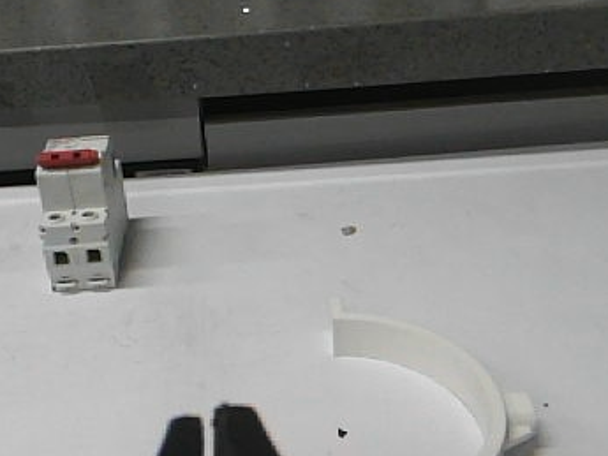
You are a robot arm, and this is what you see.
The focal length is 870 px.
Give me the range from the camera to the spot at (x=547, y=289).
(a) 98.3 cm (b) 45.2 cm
(b) 45.2 cm
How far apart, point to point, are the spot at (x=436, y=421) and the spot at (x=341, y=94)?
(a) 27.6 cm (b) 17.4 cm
(a) 27.6 cm
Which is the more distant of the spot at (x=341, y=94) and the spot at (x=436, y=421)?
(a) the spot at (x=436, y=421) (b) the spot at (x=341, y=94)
(b) the spot at (x=341, y=94)
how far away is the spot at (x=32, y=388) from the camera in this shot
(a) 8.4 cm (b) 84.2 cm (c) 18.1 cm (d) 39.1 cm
(d) 39.1 cm
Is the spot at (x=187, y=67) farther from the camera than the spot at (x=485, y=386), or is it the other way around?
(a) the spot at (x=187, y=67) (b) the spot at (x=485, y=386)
(a) the spot at (x=187, y=67)
